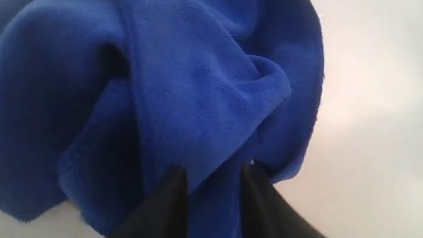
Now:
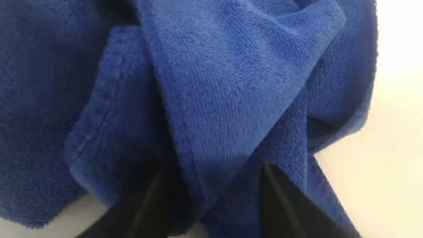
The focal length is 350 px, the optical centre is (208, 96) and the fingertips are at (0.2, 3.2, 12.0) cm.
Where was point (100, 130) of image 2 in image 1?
[87, 153]
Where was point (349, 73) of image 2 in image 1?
[292, 130]
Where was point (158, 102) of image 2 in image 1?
[135, 139]
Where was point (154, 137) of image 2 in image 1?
[127, 163]
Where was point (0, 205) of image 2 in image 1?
[0, 201]
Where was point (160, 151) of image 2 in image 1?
[130, 174]
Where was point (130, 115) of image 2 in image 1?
[110, 145]
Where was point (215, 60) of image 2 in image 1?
[182, 113]
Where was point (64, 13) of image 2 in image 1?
[78, 66]
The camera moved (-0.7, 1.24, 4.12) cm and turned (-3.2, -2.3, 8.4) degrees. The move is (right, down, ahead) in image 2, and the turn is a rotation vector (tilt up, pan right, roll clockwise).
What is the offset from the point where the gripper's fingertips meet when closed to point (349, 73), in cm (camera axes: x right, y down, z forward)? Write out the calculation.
Same point in image 1: (292, 130)
Lens distortion: small
Corrected for the turn = (292, 130) rotated by (3.2, 2.3, -8.4) degrees = (309, 97)
Parallax in x = 309 - 349 = -40 px
Pixels from centre = 309 - 208 = 101 px
Depth = (focal length · move right - pixels from centre · move ahead) / parallax = (350 · (-0.7) - 101 · 4.12) / (-40) = (-245 - 416.12) / (-40) = -661.12 / (-40) = 16.5 cm
Right of the camera = (x - centre x) · depth / focal length = (349 - 208) · 16.5 / 350 = 6.6 cm
Down from the camera = (y - centre y) · depth / focal length = (73 - 96) · 16.5 / 350 = -1.1 cm
Offset = (right, down, depth) - fingertips = (6.6, -1.1, 16.5) - (0.2, 3.2, 12.0) = (6.4, -4.3, 4.5) cm
Would closing now pinch that exact spot? no
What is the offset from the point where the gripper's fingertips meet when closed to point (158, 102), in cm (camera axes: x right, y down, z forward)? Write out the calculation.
Same point in image 1: (135, 139)
Lens distortion: small
Corrected for the turn = (135, 139) rotated by (3.2, 2.3, -8.4) degrees = (155, 128)
Parallax in y = 128 - 102 = 26 px
Pixels from centre = 128 - 96 = 32 px
Depth = (focal length · move down - pixels from centre · move ahead) / parallax = (350 · 1.24 - 32 · 4.12) / 26 = (434 - 131.84) / 26 = 302.16 / 26 = 11.6 cm
Right of the camera = (x - centre x) · depth / focal length = (158 - 208) · 11.6 / 350 = -1.7 cm
Down from the camera = (y - centre y) · depth / focal length = (102 - 96) · 11.6 / 350 = 0.2 cm
Offset = (right, down, depth) - fingertips = (-1.7, 0.2, 11.6) - (0.2, 3.2, 12.0) = (-1.9, -3.0, -0.4) cm
Would closing now pinch that exact spot? no
